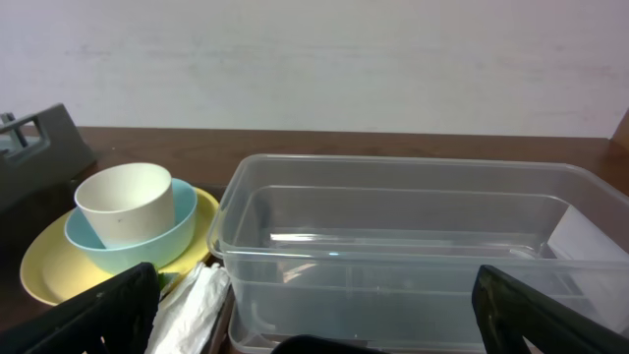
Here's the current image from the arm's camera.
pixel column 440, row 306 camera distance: 226mm.
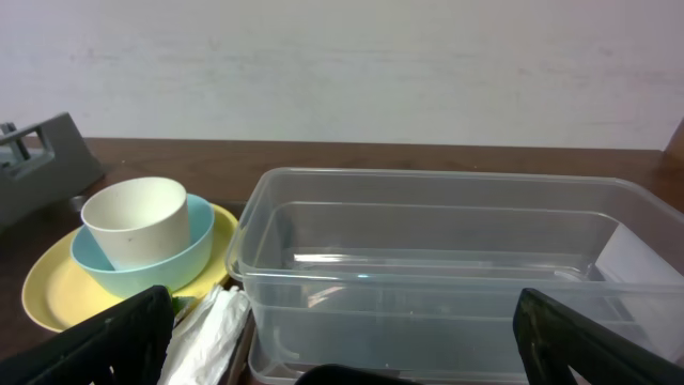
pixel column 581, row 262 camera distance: 335mm.
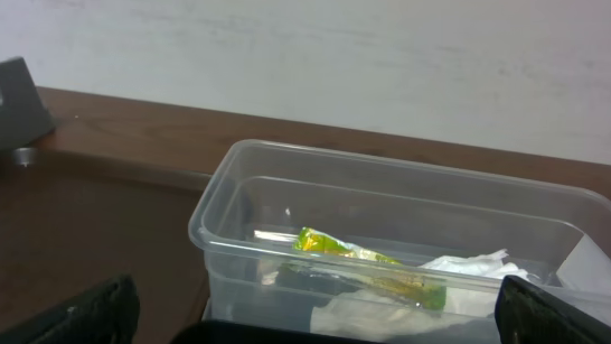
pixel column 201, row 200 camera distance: 225mm.
